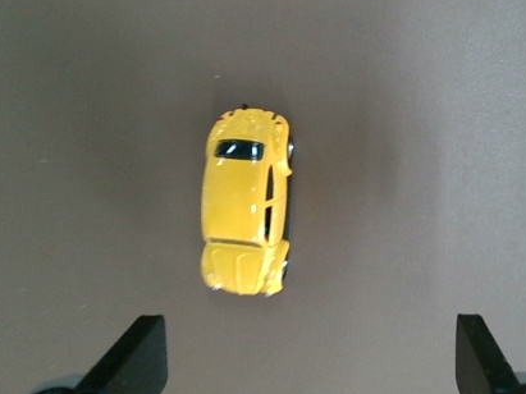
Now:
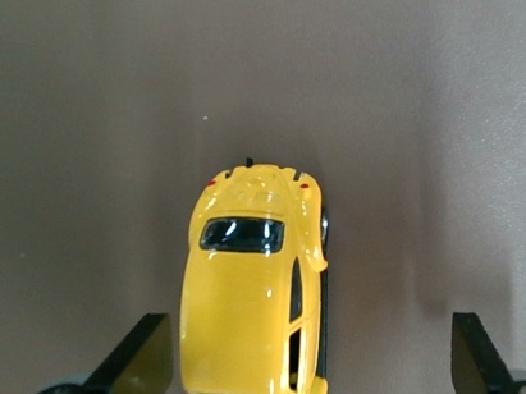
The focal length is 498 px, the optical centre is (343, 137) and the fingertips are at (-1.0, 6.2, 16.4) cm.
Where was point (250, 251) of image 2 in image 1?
[243, 160]
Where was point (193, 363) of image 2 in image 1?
[209, 222]
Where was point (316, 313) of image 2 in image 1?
[283, 199]
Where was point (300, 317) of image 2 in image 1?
[272, 199]
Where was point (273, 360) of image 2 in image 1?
[255, 220]
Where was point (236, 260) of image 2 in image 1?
[234, 165]
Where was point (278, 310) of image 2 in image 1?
[258, 193]
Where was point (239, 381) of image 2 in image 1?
[235, 232]
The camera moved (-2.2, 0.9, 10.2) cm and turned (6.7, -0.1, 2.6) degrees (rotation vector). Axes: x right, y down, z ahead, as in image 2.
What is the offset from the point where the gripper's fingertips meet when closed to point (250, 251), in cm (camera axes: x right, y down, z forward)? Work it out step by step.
In image 1: (243, 160)
Lens distortion: small
With the camera's turn undone = (243, 160) rotated by (-6.7, 0.1, -2.6) degrees = (245, 223)
Shift in y = 223 - 251 = -28 px
Pixels from centre = 223 - 137 = 86 px
Depth = (focal length * move down - pixels from centre * move ahead) / shift = (498 * 0.9 - 86 * 10.2) / (-28) = (448.2 - 877.2) / (-28) = -429 / (-28) = 15.3 cm
Right of the camera = (x - centre x) * depth / focal length = (250 - 343) * 15.3 / 498 = -2.9 cm
Down from the camera = (y - centre y) * depth / focal length = (251 - 137) * 15.3 / 498 = 3.5 cm
Offset = (right, down, depth) - fingertips = (-2.9, 3.5, 15.3) - (-1.0, 6.2, 16.4) = (-1.9, -2.7, -1.1) cm
Between the fingers? no
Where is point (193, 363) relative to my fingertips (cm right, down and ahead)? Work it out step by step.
In image 1: (209, 222)
Lens distortion: small
With the camera's turn undone = (209, 222) rotated by (-6.7, 0.1, -2.6) degrees = (212, 290)
Shift in y = 290 - 363 = -73 px
Pixels from centre = 290 - 137 = 153 px
Depth = (focal length * move down - pixels from centre * move ahead) / shift = (498 * 0.9 - 153 * 10.2) / (-73) = (448.2 - 1560.6) / (-73) = -1112.4 / (-73) = 15.2 cm
Right of the camera = (x - centre x) * depth / focal length = (193 - 343) * 15.2 / 498 = -4.6 cm
Down from the camera = (y - centre y) * depth / focal length = (363 - 137) * 15.2 / 498 = 6.9 cm
Offset = (right, down, depth) - fingertips = (-4.6, 6.9, 15.2) - (-1.0, 6.2, 16.4) = (-3.6, 0.7, -1.2) cm
Between the fingers? maybe
